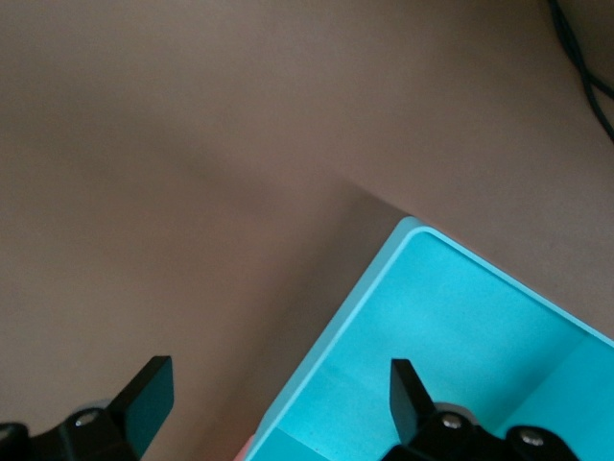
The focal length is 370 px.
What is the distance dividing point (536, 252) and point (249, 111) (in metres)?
0.30

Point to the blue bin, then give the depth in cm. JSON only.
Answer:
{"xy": [460, 327], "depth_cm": 36.9}

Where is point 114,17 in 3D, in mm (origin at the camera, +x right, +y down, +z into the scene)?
(-180, -198, 341)

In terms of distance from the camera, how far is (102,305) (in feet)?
1.38

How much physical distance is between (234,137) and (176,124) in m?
0.06

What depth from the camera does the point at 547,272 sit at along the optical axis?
343mm

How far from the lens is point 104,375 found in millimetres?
446

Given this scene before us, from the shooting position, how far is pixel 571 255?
13.23 inches

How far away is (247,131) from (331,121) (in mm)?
80

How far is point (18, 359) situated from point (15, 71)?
0.34 m

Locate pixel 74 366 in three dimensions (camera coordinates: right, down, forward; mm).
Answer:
(-287, 164, 449)

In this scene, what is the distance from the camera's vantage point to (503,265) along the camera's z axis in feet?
1.14

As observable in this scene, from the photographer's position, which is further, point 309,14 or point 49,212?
point 49,212

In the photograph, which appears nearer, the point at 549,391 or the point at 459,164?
the point at 459,164

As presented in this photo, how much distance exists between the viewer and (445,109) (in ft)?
1.05

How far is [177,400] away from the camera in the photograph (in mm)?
440

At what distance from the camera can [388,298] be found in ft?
1.22

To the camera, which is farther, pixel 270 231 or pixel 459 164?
pixel 270 231
